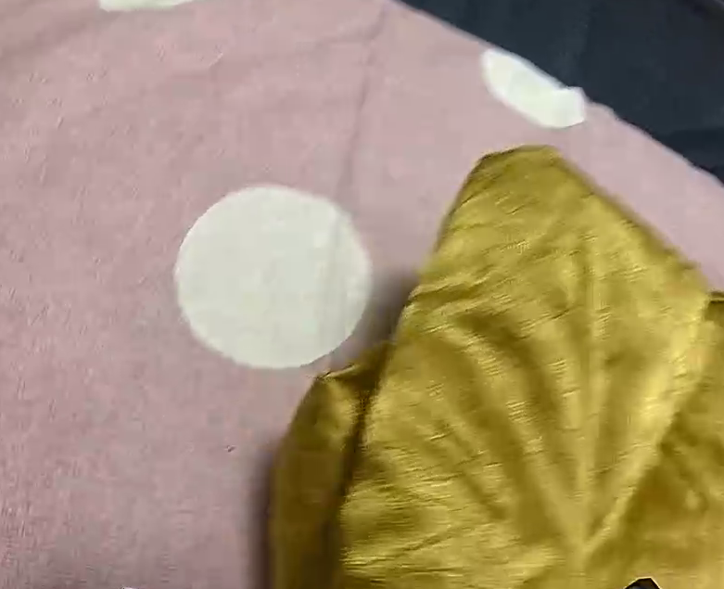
Point (192, 106) has a depth from the camera of 24 cm.
Relative to the camera, point (7, 182) sits at a depth of 20 cm.
Seen from the camera, point (501, 121) lies at a depth of 29 cm.
Measured from the camera, the closer of point (199, 30) and point (246, 446) is point (246, 446).
Point (199, 30) lies at a distance from point (7, 182) of about 12 cm.
For point (469, 115) versus point (122, 425), the deeper object is point (469, 115).
